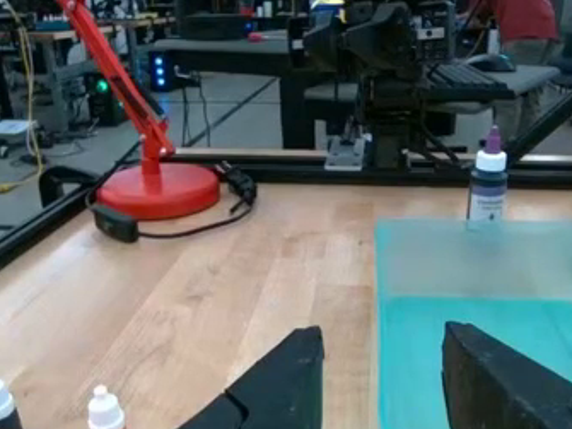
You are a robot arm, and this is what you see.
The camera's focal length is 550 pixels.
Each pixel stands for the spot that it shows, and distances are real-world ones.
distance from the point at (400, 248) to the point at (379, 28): 22.2 centimeters
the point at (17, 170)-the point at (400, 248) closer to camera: the point at (400, 248)
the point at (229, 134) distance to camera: 371.3 centimeters
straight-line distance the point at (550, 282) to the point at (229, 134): 337.9 centimeters
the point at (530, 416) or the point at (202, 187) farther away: the point at (202, 187)
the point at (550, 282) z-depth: 43.5 centimeters
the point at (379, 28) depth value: 53.0 centimeters
